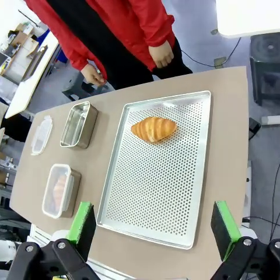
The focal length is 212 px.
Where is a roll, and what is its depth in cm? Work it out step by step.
Pixel: (153, 129)
Opposite edges: (154, 117), (154, 143)
Size in the image = 143 - 117 = 26 px
True size ≈ 7.2 cm
Distance from the camera = focal length * true size / size in the image = 212 * 7.2 / 26 = 58.7 cm
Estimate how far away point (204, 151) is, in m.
0.497
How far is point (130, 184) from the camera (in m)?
0.587
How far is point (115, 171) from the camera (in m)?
0.637
